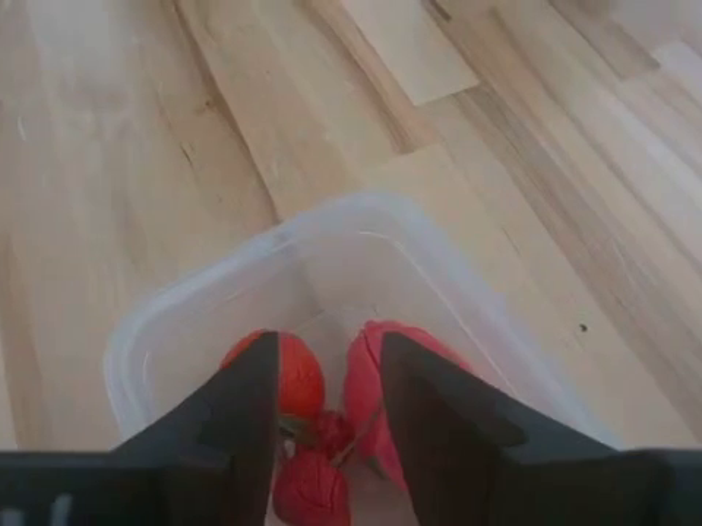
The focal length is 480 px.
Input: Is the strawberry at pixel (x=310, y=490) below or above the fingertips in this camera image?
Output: below
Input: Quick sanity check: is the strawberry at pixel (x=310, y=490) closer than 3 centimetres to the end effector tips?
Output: nope
